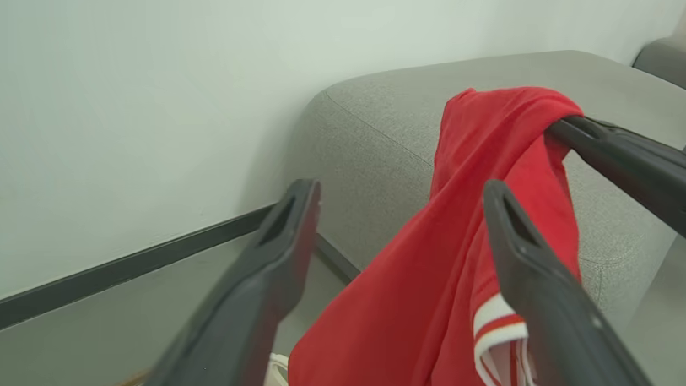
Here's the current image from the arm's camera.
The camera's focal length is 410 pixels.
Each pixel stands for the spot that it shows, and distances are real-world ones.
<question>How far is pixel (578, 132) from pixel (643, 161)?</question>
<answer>0.031 m</answer>
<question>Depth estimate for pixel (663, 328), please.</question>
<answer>0.753 m</answer>
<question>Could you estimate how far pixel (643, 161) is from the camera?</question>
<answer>0.164 m</answer>
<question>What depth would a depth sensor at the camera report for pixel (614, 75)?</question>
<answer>0.984 m</answer>
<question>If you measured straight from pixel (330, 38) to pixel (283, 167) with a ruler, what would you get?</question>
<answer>0.240 m</answer>
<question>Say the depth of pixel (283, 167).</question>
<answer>0.743 m</answer>
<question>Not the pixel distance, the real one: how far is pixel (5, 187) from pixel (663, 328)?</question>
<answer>1.117 m</answer>
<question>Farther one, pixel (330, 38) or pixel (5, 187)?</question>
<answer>pixel (330, 38)</answer>
